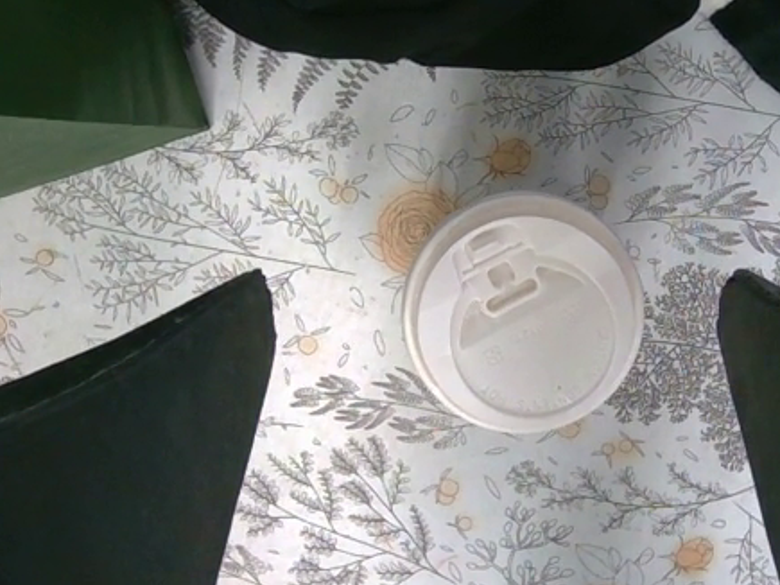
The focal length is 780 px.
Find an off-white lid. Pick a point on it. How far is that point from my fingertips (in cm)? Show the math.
Where the fingertips would meet: at (494, 287), depth ~ 14.9 cm
Off-white lid: at (526, 298), depth ~ 27.5 cm
Forward = object depth - fingertip depth = 27.5 - 14.9 = 12.6 cm
Right of the fingertips ~ 1.1 cm
Down from the fingertips ~ 1.9 cm
Distance = sqrt(forward**2 + right**2 + down**2) = sqrt(12.6**2 + 1.1**2 + 1.9**2) = 12.8 cm
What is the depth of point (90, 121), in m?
0.250
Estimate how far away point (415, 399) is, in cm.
38.0
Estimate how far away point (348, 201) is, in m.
0.372
